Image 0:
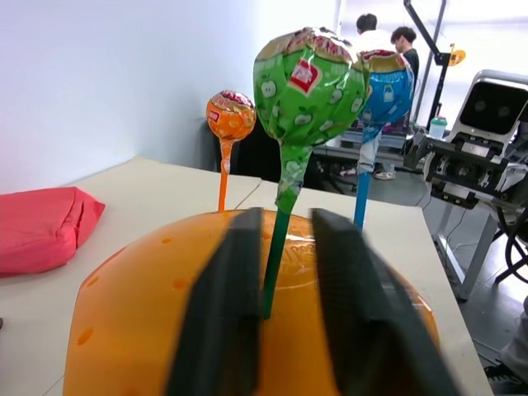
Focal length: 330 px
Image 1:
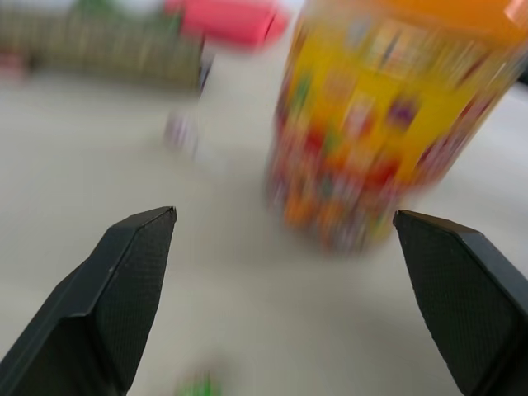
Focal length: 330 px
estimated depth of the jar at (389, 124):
16 centimetres.
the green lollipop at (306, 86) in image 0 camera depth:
9 centimetres.
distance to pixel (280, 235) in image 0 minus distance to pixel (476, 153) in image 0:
-16 centimetres.
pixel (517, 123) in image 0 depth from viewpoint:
24 centimetres.
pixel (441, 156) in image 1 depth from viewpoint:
17 centimetres.
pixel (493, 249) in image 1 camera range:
7 centimetres.
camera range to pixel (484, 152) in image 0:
25 centimetres.
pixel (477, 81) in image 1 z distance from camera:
14 centimetres.
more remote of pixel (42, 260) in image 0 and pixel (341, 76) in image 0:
Pixel (42, 260) in image 0.
